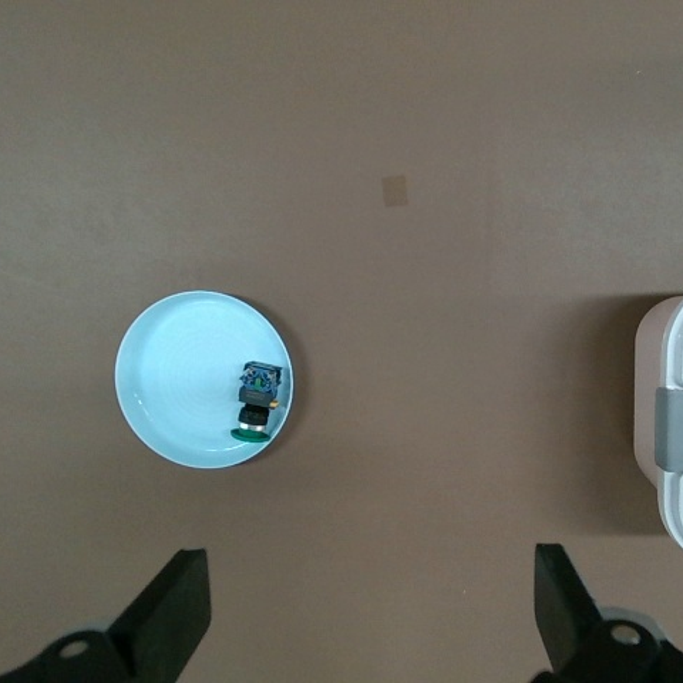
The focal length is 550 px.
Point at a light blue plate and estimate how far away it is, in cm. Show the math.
Pixel: (185, 352)
Edge pixels: (115, 379), (292, 379)
Apparent size = 292 - 115 = 177 px
Real size ≈ 18.2 cm
Distance = focal length * real size / apparent size = 550 * 18.2 / 177 = 56.6 cm
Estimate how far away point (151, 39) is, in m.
0.544
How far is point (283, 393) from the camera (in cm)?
56.4
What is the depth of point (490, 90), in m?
0.542
